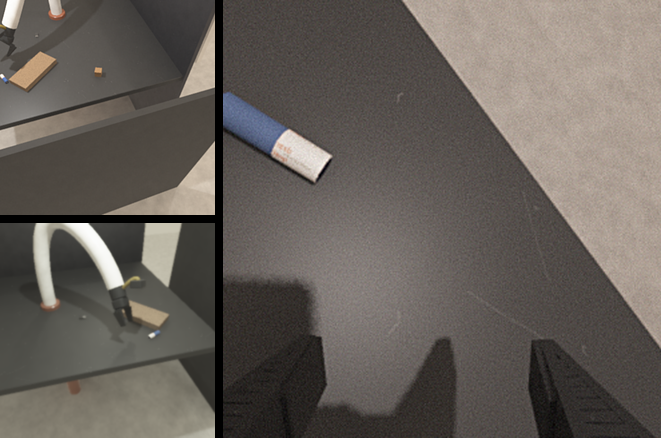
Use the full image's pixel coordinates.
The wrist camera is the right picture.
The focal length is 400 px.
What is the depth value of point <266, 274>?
around 0.175m
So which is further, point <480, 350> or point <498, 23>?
point <498, 23>
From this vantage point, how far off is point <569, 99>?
around 1.218m
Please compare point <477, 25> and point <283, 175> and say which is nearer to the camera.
point <283, 175>
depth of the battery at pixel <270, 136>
around 0.173m
